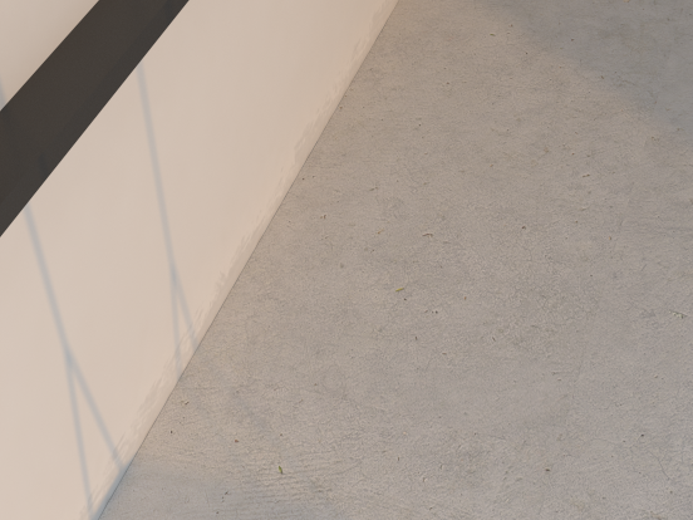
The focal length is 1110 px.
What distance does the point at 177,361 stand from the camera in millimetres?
1989

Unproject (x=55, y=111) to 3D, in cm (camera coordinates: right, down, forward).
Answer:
(-33, -17, 126)

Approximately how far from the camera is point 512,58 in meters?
2.77

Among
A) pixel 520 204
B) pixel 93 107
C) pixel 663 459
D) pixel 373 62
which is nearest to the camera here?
pixel 93 107

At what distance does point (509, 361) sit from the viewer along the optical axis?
2.04 meters

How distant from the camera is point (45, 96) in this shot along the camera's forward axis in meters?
1.28

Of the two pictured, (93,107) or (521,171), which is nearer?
(93,107)

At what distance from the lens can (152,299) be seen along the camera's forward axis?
5.99 feet

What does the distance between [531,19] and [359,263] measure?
981mm

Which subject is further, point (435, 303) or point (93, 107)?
point (435, 303)

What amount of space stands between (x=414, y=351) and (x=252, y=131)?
0.51 metres

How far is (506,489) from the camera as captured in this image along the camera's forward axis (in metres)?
1.82

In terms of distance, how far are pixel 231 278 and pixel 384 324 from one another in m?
0.32

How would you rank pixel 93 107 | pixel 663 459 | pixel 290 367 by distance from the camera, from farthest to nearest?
pixel 290 367 → pixel 663 459 → pixel 93 107

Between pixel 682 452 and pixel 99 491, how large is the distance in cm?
97

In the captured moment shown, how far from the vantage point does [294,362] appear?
2.04 m

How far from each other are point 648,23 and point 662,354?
1.11 m

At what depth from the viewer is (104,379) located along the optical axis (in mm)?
1705

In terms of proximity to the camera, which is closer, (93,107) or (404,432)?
(93,107)

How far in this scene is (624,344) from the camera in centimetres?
207

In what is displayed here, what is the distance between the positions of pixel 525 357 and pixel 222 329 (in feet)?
1.85

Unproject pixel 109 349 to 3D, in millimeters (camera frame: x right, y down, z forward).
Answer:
(-368, 138, 1702)

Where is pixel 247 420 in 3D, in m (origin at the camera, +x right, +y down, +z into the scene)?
(-0.17, 0.28, 1.94)
